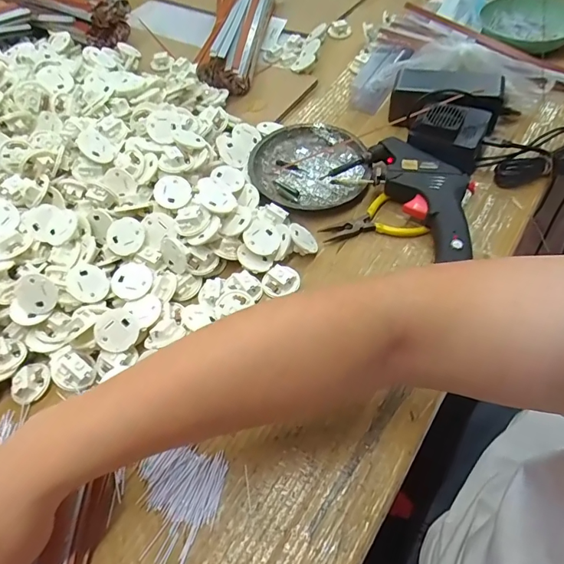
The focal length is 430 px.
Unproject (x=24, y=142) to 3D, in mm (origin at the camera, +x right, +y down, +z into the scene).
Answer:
(-280, -152, 464)

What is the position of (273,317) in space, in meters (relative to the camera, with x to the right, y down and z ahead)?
(-0.006, 0.023, 0.277)

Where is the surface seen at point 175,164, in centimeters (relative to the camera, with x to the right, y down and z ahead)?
(-11.6, -12.8, 46.3)

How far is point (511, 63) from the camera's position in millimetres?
551

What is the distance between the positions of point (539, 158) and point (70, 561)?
0.58 meters

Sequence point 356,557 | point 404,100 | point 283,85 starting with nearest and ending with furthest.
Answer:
point 356,557 → point 404,100 → point 283,85

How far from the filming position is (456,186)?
0.46 m

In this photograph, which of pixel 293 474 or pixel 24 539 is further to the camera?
pixel 293 474

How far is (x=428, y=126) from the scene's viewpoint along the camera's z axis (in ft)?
1.56

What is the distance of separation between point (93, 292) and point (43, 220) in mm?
106

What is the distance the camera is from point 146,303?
1.363ft

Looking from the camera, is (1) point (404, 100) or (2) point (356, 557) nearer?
(2) point (356, 557)

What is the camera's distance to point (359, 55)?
25.07 inches

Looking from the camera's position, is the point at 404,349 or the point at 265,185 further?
the point at 265,185

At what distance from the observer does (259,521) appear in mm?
322

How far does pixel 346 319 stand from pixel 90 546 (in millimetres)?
253

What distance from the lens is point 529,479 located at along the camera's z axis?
345 mm

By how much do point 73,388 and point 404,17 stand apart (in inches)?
26.14

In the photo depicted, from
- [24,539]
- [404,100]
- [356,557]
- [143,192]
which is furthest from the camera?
[404,100]

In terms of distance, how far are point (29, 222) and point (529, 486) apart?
52.4cm

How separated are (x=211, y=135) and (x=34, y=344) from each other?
31.2cm

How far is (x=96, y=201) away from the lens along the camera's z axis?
449mm

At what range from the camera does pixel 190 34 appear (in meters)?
0.81
